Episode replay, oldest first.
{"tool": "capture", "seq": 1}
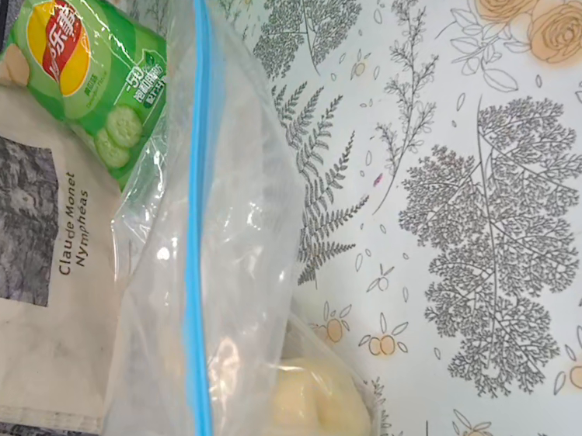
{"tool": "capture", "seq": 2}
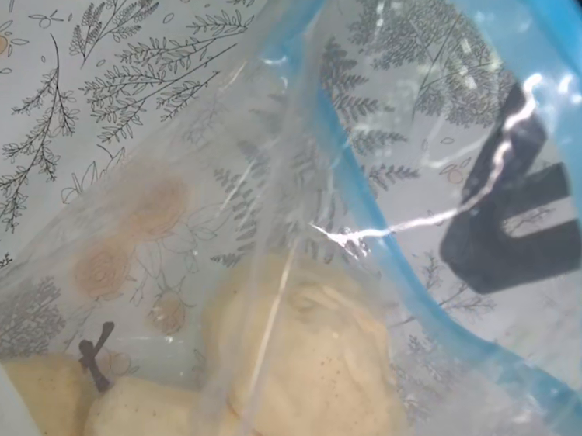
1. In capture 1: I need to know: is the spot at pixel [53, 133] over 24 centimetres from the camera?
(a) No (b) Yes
(b) Yes
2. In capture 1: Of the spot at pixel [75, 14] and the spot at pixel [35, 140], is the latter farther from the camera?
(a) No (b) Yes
(b) Yes
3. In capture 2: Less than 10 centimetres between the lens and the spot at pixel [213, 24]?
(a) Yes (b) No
(b) No
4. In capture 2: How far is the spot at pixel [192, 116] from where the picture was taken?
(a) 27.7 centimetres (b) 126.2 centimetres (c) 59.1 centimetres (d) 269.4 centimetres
(a) 27.7 centimetres
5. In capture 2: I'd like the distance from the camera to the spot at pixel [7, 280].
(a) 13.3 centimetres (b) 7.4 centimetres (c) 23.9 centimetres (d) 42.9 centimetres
(c) 23.9 centimetres
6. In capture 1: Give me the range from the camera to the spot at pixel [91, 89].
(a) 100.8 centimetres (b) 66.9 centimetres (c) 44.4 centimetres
(c) 44.4 centimetres
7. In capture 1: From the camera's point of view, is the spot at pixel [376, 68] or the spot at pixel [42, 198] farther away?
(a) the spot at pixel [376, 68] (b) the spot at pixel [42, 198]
(b) the spot at pixel [42, 198]
